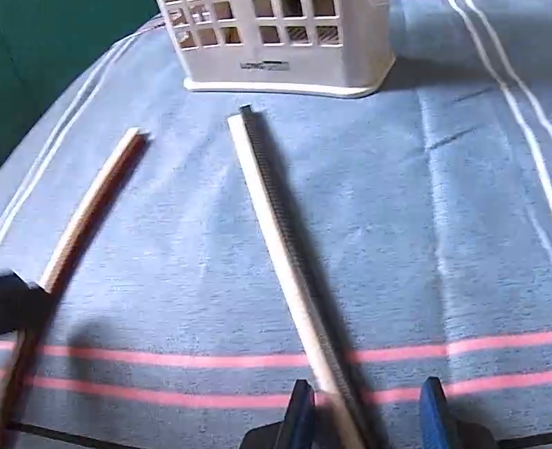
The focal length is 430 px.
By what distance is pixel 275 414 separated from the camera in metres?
0.13

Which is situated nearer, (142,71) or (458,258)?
(458,258)

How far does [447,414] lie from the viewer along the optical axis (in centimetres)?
9.0

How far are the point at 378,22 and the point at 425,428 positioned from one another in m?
0.21

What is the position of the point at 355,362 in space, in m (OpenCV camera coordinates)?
(0.025, 0.045, 0.132)

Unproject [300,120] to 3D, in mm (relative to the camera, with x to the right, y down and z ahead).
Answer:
(12, -57, 231)

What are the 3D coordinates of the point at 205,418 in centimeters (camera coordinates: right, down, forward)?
(-2.6, 6.3, 13.0)

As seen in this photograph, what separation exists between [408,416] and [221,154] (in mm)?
161

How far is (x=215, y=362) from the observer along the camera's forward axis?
0.472ft

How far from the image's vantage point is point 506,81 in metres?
0.22

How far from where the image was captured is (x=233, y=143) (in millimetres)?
229

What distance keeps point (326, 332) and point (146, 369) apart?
69 mm

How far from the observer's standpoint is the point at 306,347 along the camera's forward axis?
13.9 centimetres

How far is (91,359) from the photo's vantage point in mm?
156

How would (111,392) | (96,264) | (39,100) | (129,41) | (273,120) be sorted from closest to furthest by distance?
(111,392) < (96,264) < (273,120) < (129,41) < (39,100)

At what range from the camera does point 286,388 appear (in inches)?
5.18

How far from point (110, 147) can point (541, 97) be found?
0.27 meters

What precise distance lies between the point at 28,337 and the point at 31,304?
0.68 inches

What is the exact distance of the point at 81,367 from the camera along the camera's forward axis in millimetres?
155

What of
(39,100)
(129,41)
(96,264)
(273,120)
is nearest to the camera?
(96,264)

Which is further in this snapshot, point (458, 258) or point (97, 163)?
point (97, 163)

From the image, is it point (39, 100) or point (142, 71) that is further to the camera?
point (39, 100)

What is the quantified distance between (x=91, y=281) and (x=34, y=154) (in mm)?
168
